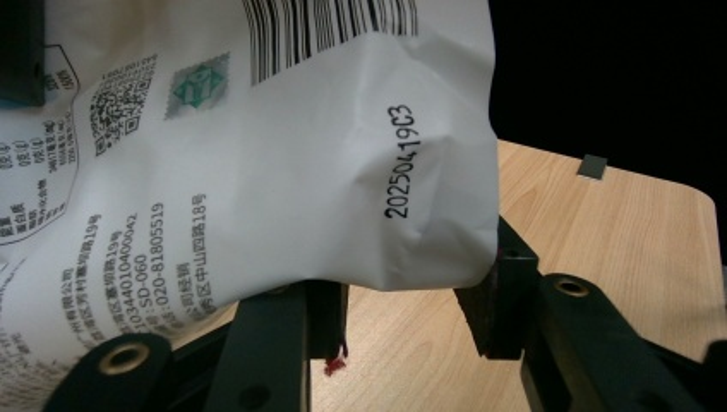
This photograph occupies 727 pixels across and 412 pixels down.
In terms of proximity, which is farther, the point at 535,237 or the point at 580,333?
the point at 535,237

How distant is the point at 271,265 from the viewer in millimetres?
64

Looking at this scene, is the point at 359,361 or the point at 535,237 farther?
the point at 535,237

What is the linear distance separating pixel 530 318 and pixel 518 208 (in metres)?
0.256

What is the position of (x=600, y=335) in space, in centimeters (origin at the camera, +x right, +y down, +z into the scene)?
(3.7, 2.0, 5.7)

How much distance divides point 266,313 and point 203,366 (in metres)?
0.014

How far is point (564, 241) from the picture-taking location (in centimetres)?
27.5

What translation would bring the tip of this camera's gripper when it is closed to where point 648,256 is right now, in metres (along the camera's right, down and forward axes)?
(0.192, 0.028, 0.147)

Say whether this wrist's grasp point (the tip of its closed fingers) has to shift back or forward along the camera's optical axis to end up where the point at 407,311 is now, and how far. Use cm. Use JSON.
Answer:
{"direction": "forward", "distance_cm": 11.1}

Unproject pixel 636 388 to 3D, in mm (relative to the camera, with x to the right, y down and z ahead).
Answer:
(35, 23, 47)

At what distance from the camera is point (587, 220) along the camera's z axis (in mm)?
294

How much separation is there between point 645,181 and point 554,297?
1.162 ft

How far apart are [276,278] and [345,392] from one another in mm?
144

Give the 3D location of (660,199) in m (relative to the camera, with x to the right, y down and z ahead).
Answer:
(0.254, -0.006, 0.315)

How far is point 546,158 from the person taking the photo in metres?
0.374

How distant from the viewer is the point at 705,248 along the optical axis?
0.267m

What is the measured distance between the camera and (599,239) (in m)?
0.275

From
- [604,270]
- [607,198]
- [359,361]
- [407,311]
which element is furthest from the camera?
[607,198]

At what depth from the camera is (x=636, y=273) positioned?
9.75 inches

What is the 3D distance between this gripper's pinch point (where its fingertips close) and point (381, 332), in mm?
118

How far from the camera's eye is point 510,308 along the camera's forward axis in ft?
0.236

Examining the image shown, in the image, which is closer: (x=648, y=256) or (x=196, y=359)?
(x=196, y=359)

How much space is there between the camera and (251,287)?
0.065 m

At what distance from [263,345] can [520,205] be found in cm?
29.8

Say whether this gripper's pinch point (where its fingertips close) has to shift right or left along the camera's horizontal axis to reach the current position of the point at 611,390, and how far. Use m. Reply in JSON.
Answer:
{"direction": "right", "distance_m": 0.022}

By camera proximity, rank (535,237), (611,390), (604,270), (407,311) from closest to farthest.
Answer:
(611,390)
(407,311)
(604,270)
(535,237)
